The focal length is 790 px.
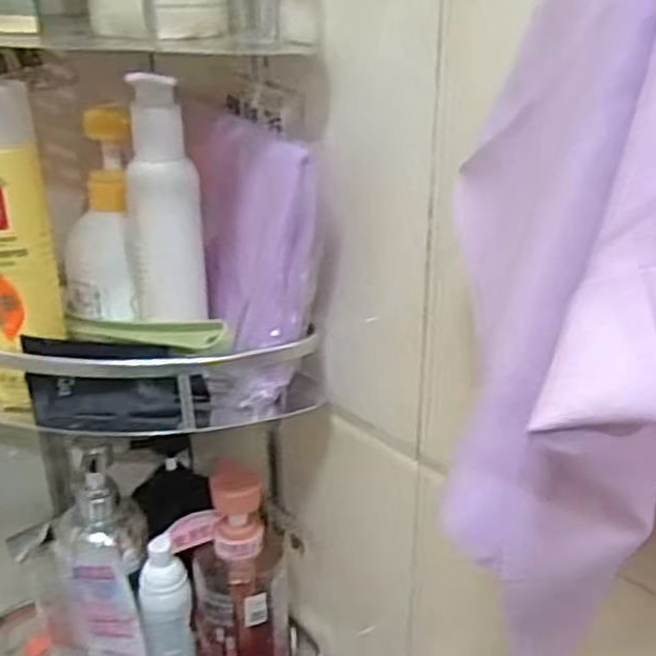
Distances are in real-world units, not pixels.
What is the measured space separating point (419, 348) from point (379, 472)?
112mm

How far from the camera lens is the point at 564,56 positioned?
0.278 m

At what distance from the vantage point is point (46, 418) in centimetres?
50.5

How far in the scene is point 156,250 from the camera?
52.1 centimetres

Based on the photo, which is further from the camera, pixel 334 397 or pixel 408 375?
pixel 334 397

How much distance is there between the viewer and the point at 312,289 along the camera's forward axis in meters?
0.506

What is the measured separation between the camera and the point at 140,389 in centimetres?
48.8

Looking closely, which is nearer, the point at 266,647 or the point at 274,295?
the point at 274,295

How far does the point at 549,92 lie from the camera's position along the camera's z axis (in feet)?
0.945

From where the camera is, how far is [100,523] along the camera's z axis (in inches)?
24.21

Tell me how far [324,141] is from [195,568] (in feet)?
1.084

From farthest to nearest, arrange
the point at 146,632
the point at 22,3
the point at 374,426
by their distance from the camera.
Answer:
1. the point at 146,632
2. the point at 374,426
3. the point at 22,3

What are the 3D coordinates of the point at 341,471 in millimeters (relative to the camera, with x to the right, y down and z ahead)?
(10, 106, 574)

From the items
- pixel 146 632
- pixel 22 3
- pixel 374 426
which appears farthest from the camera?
pixel 146 632

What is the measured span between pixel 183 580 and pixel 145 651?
6.1 centimetres

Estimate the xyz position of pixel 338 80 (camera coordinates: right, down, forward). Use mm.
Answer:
(7, -142, 473)

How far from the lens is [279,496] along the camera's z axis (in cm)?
65.1

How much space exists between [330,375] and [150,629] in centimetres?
25.1

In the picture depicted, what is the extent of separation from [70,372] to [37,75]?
227 mm

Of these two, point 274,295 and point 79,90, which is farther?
point 79,90

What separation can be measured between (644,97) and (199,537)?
48.5cm

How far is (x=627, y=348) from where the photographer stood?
221 millimetres

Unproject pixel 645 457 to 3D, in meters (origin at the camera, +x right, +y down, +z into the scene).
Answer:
(0.102, 0.042, 0.244)
